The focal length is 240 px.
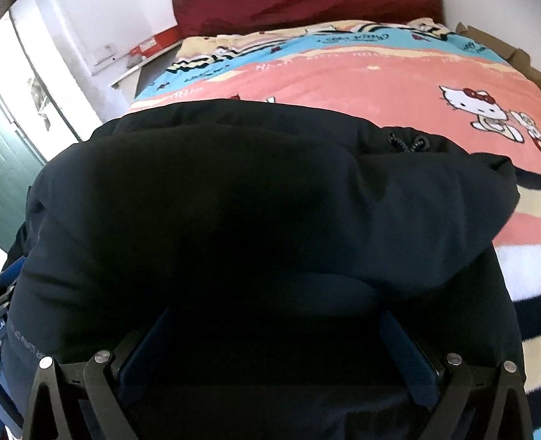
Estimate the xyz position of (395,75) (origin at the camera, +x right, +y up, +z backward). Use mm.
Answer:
(258, 312, -383)

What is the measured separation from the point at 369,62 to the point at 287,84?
0.226m

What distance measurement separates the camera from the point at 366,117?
0.299m

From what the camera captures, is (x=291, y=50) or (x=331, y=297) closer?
(x=331, y=297)

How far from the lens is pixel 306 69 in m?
0.477

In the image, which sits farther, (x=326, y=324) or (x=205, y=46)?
(x=205, y=46)

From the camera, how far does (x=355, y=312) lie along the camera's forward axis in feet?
0.318

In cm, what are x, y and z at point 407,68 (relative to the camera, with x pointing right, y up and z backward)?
(31.2, 36.2, -40.2)

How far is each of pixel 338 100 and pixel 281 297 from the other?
0.357 metres

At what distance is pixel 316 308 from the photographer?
0.313ft

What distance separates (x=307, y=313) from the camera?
96mm

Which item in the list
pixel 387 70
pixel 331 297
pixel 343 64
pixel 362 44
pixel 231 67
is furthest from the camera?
pixel 231 67

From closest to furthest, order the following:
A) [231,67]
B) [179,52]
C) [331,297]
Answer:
[331,297] → [231,67] → [179,52]

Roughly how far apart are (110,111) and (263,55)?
0.878 m

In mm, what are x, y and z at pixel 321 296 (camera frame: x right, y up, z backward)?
(21, -32, -94)

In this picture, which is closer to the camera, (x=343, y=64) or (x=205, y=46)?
(x=343, y=64)

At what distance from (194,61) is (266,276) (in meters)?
1.170

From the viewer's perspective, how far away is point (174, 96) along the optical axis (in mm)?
639

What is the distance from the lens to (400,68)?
405 mm

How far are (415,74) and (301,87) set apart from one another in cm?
26.5

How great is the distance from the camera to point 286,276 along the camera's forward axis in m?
0.094

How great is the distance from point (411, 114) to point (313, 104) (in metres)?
0.158

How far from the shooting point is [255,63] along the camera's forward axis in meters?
0.622
